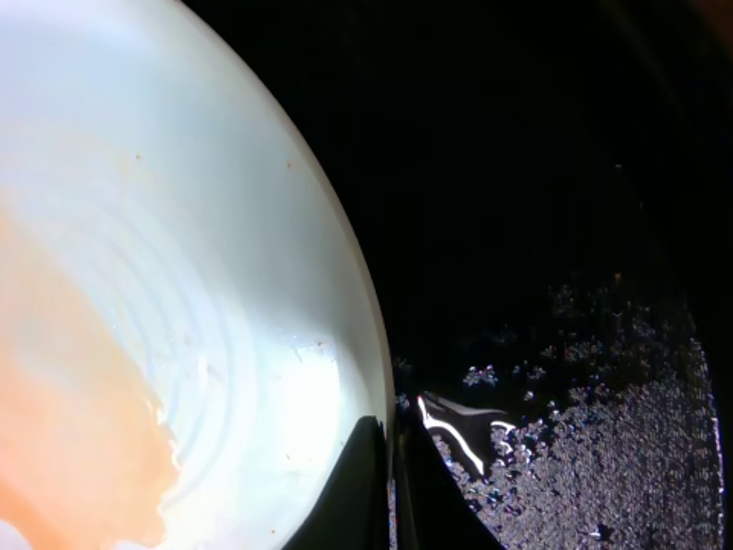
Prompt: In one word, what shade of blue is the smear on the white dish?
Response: Orange

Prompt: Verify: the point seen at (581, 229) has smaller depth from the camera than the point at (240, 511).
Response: yes

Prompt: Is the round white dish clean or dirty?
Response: Dirty, with orange residue

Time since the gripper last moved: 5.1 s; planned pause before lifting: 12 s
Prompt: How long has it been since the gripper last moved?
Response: 5.1 s

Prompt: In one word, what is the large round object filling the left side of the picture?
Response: Plate

